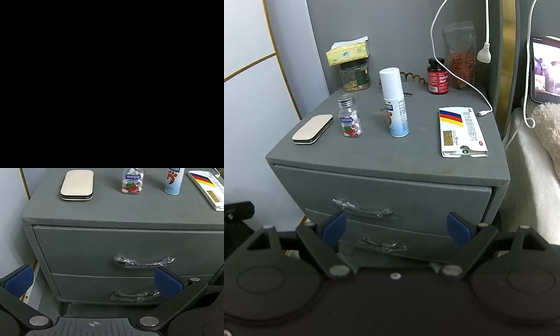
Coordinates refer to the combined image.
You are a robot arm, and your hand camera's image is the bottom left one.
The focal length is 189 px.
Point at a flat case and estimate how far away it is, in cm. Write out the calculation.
Location: (77, 185)
Edges: (61, 184), (92, 185)
Size in pixels = sqrt((92 - 61)^2 + (185 - 184)^2) = 31 px
True size: about 6.6 cm
Distance from the camera = focal length * true size / size in pixels = 189 * 6.6 / 31 = 40.2 cm
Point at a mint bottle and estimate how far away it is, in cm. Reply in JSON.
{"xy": [133, 174], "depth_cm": 35.0}
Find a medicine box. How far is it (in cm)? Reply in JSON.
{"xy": [213, 190], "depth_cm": 36.6}
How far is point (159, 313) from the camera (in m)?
0.07
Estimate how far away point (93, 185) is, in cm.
42.0
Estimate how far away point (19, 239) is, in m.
0.60
